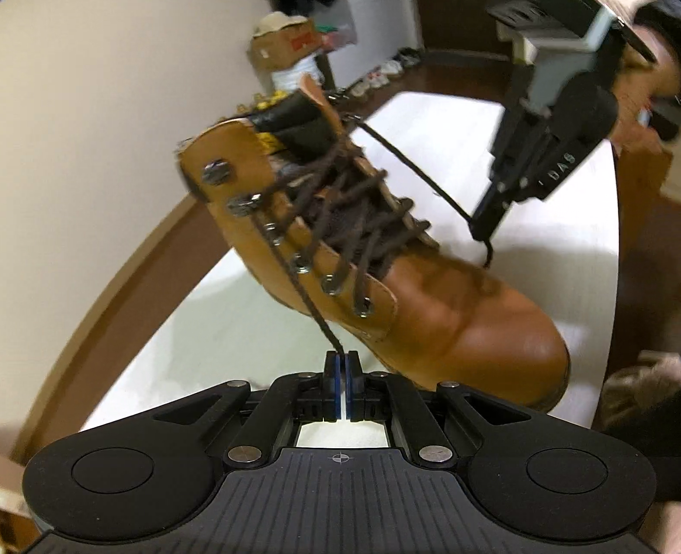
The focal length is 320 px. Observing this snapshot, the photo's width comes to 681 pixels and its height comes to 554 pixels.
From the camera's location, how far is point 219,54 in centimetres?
144.7

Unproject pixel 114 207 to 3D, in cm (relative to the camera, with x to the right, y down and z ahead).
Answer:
(-111.2, -34.6, 129.8)

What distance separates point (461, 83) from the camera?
6.836ft

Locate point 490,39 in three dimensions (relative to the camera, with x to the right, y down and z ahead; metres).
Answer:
(1.450, -2.300, 2.265)

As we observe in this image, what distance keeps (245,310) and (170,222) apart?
5.351 feet

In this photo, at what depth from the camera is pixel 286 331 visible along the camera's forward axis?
0.268 meters

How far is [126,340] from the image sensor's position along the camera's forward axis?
122.7 cm

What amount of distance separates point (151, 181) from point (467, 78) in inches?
94.88

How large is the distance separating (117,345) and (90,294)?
33.6 centimetres

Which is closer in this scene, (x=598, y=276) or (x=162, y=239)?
(x=598, y=276)

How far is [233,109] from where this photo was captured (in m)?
1.705

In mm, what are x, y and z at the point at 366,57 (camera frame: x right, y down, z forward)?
(203, -1718, 2117)

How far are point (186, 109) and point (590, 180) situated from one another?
1792mm

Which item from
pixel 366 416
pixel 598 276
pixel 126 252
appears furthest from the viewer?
pixel 126 252

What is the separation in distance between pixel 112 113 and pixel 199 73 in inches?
21.55

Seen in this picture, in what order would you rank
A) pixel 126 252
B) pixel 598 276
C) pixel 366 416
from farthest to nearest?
pixel 126 252 → pixel 598 276 → pixel 366 416

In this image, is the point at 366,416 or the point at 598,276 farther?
the point at 598,276

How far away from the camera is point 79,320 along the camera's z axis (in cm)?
125.2

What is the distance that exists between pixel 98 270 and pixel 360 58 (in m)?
2.242

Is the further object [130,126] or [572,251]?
[130,126]

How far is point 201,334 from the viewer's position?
28.0 cm

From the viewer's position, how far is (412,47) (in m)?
2.652

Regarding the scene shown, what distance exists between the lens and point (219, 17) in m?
1.316
